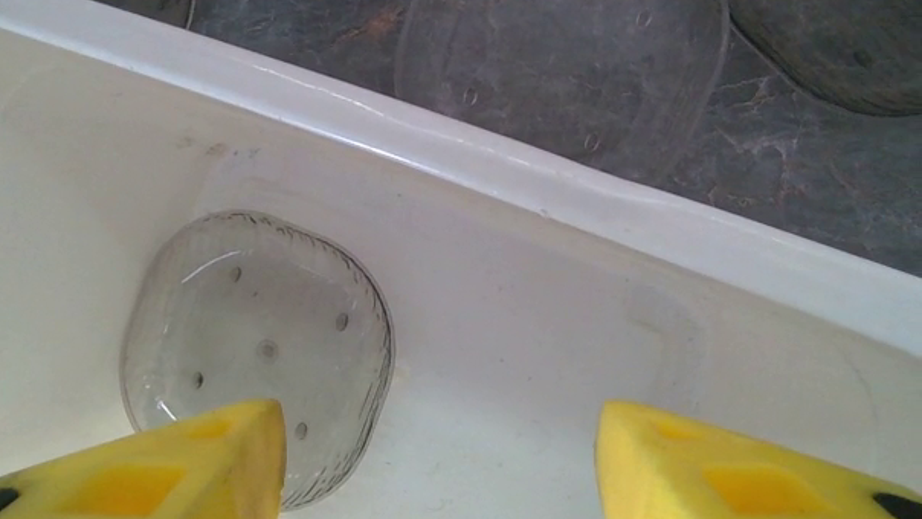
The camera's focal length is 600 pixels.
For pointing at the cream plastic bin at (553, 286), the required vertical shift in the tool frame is down.
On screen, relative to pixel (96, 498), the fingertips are higher.
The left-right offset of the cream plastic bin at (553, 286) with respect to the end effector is 0.06 meters to the right.
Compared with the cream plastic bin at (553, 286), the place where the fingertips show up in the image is lower.
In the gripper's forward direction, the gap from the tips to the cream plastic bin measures 0.18 meters.
